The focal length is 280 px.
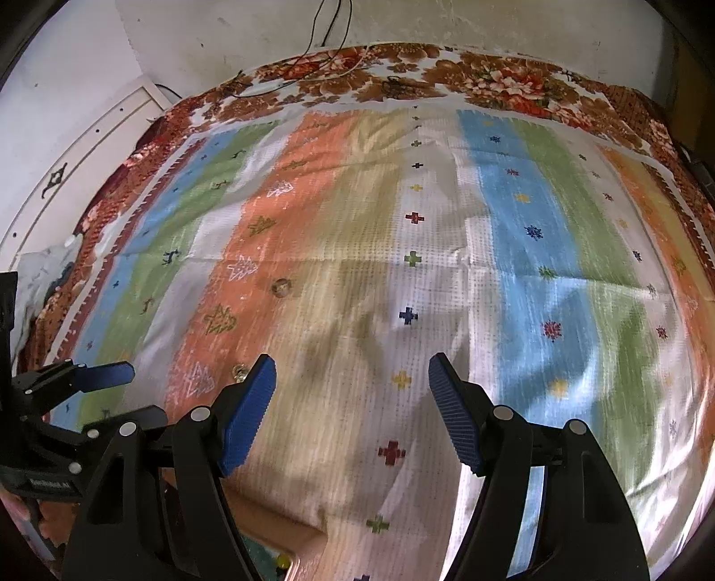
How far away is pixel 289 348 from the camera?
0.235 m

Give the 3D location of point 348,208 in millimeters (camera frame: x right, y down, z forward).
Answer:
(-10, -100, 316)

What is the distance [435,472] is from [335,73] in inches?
34.07

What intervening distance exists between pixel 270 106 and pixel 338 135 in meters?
0.343

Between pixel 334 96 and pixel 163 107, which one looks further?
pixel 163 107

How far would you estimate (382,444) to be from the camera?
0.182 meters

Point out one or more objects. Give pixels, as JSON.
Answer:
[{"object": "white wall", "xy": [223, 35]}]

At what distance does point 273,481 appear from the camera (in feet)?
0.571

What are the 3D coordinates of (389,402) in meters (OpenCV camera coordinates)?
(0.025, 0.084, 0.199)

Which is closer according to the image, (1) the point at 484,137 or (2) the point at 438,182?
(2) the point at 438,182

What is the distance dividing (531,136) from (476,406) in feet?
1.716

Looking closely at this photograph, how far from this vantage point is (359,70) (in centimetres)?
57.7

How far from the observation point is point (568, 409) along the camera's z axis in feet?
0.540

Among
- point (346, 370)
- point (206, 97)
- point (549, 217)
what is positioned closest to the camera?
point (346, 370)

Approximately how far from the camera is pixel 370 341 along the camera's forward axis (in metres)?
0.227

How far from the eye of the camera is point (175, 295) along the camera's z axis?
0.290m

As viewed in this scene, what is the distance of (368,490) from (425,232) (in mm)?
243

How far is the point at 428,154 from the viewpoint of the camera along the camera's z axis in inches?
13.90
